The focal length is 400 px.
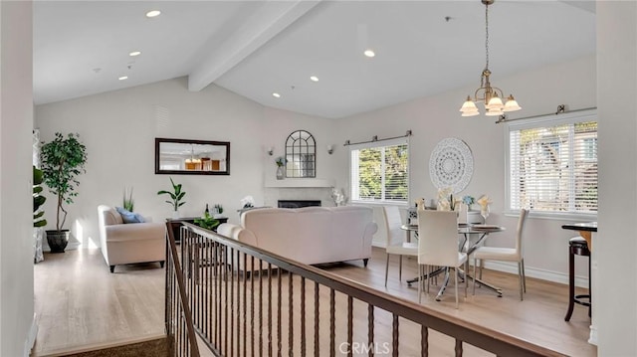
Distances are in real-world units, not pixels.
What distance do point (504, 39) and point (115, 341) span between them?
4.88m

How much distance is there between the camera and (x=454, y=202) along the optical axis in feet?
15.9

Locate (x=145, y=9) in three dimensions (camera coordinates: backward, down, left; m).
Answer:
(-4.13, -1.73, 1.76)

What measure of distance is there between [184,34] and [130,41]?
703 millimetres

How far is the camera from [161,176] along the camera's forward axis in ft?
26.6

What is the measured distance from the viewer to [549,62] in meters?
5.01

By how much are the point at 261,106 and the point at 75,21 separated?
5.41 meters

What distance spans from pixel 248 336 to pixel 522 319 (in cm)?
243

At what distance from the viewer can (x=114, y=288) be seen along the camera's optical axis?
450 cm

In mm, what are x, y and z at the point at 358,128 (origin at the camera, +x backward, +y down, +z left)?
(-8672, -1066, -863)

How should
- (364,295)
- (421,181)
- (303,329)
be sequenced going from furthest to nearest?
(421,181)
(303,329)
(364,295)

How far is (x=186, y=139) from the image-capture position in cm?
834

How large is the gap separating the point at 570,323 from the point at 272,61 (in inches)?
215

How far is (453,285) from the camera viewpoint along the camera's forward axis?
4.85 m

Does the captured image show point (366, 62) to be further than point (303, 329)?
Yes

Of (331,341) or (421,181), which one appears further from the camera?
(421,181)

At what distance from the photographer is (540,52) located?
15.8 feet

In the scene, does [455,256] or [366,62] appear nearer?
[455,256]

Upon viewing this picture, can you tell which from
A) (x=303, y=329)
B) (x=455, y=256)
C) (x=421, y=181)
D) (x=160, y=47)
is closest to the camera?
(x=303, y=329)

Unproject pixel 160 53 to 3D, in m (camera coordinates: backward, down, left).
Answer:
(-6.02, -1.86, 2.34)

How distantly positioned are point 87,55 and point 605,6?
5.33 meters

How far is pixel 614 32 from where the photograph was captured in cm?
167

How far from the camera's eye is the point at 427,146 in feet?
22.5
